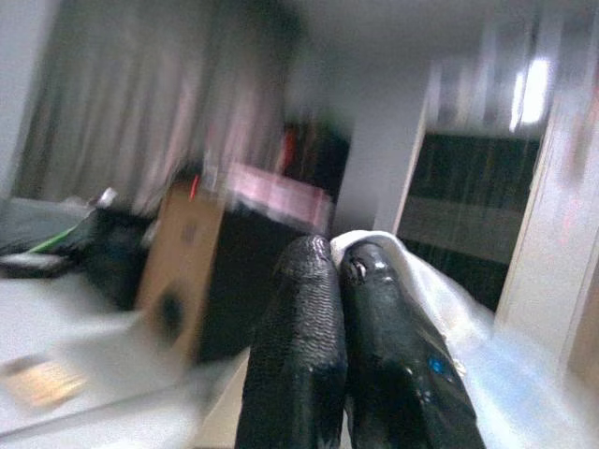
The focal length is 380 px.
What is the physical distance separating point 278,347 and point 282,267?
20 mm

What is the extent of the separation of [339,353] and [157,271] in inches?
38.35

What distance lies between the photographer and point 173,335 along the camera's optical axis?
0.880 metres

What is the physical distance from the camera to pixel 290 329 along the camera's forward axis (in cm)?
6.1

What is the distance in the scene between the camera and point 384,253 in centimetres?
8.4

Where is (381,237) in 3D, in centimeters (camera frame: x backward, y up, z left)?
(-10.3, -0.3, -2.1)

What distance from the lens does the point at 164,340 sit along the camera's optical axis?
0.895m

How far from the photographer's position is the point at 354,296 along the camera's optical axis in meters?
0.070

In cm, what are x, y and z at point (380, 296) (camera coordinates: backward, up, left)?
(-6.7, -1.3, -1.4)

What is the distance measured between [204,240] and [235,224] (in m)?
0.082

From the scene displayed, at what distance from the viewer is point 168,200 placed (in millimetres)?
980

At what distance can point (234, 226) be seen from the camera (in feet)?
2.770

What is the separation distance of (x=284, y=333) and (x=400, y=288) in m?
0.024

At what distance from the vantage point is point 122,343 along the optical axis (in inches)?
33.69

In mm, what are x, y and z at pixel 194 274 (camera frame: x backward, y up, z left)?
(-861, -114, 245)

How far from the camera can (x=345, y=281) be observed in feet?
0.247
